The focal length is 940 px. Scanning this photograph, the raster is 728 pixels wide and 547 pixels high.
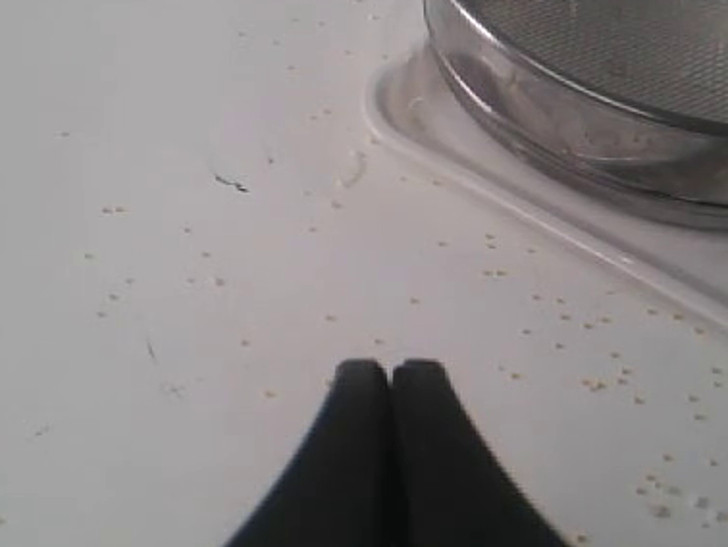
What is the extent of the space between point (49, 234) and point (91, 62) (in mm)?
91

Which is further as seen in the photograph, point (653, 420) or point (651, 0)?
point (651, 0)

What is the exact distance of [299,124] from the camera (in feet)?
1.110

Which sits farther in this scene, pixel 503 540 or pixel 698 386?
pixel 698 386

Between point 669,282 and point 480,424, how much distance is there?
0.253 feet

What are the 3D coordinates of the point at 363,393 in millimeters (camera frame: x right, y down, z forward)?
(0, 13, 106)

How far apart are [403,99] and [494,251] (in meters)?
0.078

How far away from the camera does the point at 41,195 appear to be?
0.318 meters

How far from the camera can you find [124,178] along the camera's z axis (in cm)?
32.2

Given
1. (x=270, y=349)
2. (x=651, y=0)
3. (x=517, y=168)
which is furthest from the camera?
(x=651, y=0)

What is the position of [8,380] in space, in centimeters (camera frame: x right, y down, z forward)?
(-9.9, 2.9, 27.0)

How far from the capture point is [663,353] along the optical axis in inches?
10.70

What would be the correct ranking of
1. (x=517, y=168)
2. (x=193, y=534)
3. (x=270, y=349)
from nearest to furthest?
(x=193, y=534) < (x=270, y=349) < (x=517, y=168)

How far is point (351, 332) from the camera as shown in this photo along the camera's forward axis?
0.913ft

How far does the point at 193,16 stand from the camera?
38.2cm

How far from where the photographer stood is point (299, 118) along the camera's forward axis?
340 millimetres

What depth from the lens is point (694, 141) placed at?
0.258m

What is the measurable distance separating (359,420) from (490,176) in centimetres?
22.8

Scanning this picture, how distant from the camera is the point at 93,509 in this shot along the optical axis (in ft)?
0.804

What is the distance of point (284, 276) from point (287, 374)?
0.118ft

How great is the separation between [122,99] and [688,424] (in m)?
0.224

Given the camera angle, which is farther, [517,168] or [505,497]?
[517,168]

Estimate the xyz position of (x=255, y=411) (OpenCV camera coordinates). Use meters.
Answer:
(-0.029, 0.037, 0.262)
